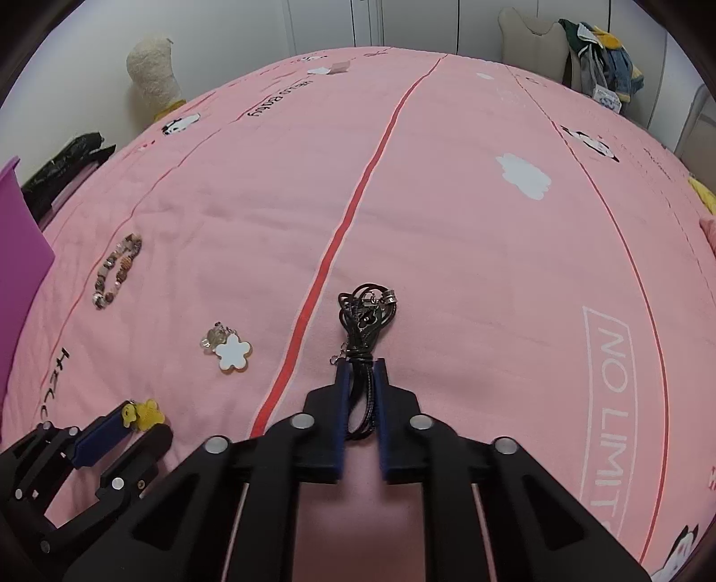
How far does the camera sit from pixel <516, 455>? I need it in inches. 2.4 inches.
Which sits in front relative to the camera, pixel <286, 435> or pixel <306, 378>? Pixel <286, 435>.
depth of pixel <238, 284>
I need it in inches. 6.0 inches.
Are the camera and pixel <379, 273> less than 9 inches apart? Return a boolean. True
I'm wondering how far pixel <306, 378> is from pixel <379, 273>. I need it in inches. 2.7 inches.
